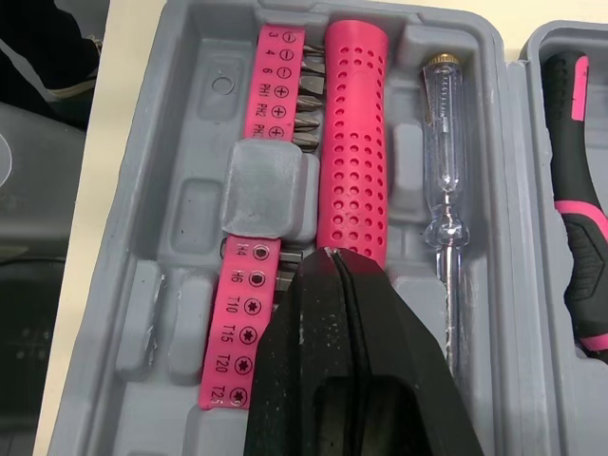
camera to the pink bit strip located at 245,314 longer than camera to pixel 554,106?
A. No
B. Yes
A
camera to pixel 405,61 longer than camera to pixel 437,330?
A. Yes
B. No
A
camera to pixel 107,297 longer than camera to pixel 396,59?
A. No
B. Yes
A
